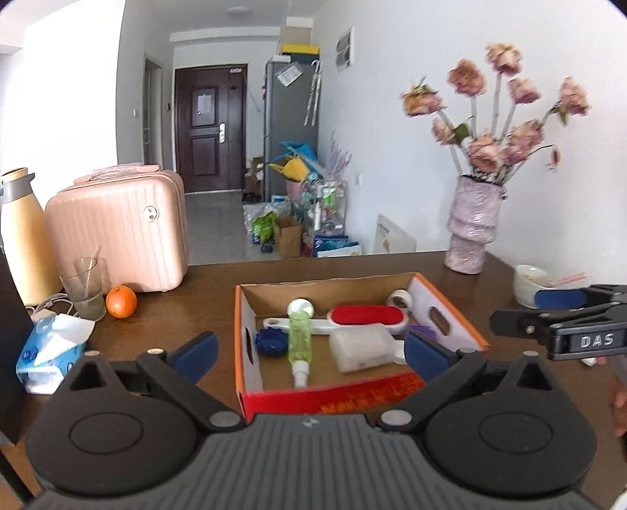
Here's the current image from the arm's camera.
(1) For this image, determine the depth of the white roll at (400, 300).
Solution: ~20.1 in
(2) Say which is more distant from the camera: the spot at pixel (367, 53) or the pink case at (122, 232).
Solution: the spot at pixel (367, 53)
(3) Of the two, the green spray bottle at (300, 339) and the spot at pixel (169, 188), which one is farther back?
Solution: the spot at pixel (169, 188)
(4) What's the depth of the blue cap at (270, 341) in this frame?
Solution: ~16.4 in
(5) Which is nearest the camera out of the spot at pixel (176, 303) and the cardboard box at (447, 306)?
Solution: the cardboard box at (447, 306)
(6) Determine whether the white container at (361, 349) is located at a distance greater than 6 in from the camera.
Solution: yes
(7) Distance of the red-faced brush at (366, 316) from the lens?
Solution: ~18.3 in
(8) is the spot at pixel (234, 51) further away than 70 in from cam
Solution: yes
